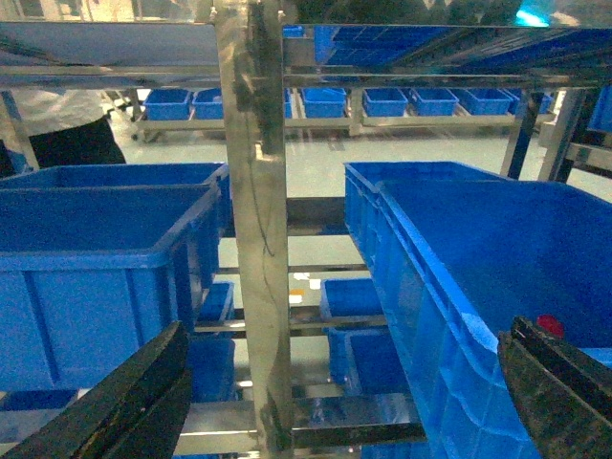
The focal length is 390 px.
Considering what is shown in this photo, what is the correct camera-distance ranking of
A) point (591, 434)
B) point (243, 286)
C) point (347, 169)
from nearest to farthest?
1. point (591, 434)
2. point (243, 286)
3. point (347, 169)

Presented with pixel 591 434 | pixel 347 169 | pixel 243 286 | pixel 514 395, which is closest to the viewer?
pixel 591 434

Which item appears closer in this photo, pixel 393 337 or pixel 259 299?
pixel 259 299

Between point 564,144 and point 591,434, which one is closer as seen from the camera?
point 591,434

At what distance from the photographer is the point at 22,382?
43.8cm

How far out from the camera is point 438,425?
0.352 metres

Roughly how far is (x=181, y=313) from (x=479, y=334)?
1.172 feet

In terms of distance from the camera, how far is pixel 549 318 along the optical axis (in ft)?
1.760

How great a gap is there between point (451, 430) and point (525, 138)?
3.041ft

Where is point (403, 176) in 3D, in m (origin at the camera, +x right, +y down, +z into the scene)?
(0.248, -0.173, 1.079)

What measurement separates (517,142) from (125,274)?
1.024m

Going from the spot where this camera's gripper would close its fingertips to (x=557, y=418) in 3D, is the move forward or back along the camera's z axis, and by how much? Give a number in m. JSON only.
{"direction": "back", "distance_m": 0.021}

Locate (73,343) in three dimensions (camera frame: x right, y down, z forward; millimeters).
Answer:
(-266, 117, 424)

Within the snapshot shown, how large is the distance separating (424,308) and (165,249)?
27.2 cm

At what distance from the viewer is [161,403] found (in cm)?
8.5

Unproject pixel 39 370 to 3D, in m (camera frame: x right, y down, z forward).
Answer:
(-0.308, 0.149, 0.432)

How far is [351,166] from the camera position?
0.977m

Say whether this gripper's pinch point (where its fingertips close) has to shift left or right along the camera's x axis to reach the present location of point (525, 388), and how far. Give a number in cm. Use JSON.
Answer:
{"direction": "right", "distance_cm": 4.1}

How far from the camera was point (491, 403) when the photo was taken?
0.277 m

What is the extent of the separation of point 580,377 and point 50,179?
116.9cm

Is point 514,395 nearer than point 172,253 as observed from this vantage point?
Yes

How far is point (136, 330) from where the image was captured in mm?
419

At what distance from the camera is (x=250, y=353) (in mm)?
348

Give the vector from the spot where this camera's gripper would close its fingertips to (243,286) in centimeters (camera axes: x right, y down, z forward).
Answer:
(-6.5, 1.6, 20.9)

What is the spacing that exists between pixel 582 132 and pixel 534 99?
0.147 metres

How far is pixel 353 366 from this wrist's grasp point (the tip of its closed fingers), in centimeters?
78.2

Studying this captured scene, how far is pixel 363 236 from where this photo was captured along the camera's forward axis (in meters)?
0.790
